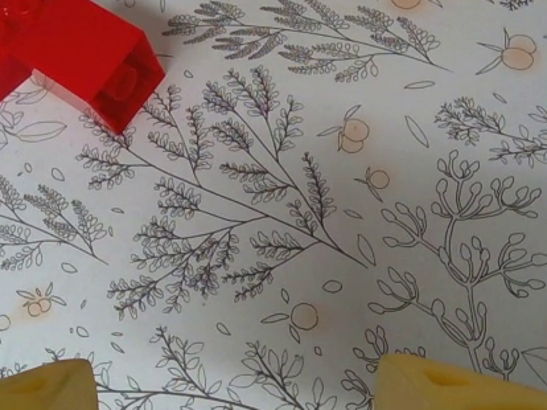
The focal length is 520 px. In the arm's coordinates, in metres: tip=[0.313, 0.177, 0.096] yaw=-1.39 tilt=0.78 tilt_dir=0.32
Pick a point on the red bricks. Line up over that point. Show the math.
Red bricks: pixel (53, 45)
Where the gripper would land: (267, 372)
Offset right in the picture ≈ -0.069 m
Offset up in the picture ≈ 0.108 m
Picture right, in the arm's axes = (cos(yaw), sin(yaw)) = (cos(-1.39), sin(-1.39)) = (0.180, -0.984)
Picture up, in the arm's axes = (-sin(yaw), cos(yaw)) = (0.984, 0.180)
Move = offset right × picture right + offset up × picture up = -0.069 × (0.180, -0.984) + 0.108 × (0.984, 0.180) = (0.094, 0.087) m
New position = tip + move = (0.313, 0.177) + (0.094, 0.087) = (0.407, 0.264) m
Distance to move = √(0.094² + 0.087²) = 0.128 m
Lined up before moving (within 0.02 m)? 0.128 ≥ 0.02, so no
